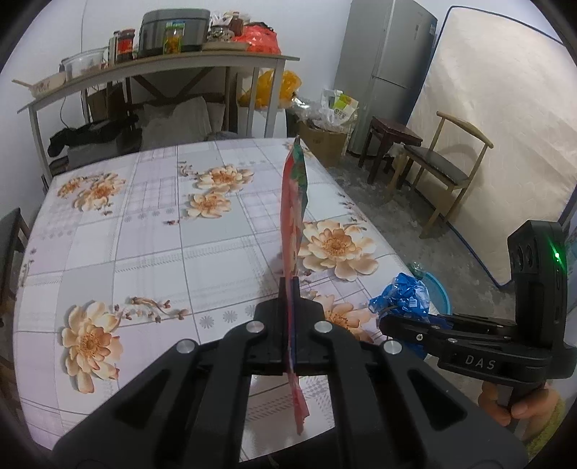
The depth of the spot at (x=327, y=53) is 1.58 m.
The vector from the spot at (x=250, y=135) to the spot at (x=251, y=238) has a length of 1.20 m.
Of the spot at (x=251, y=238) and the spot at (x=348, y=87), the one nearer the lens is the spot at (x=251, y=238).
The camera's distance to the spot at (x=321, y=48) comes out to 1.53 m.
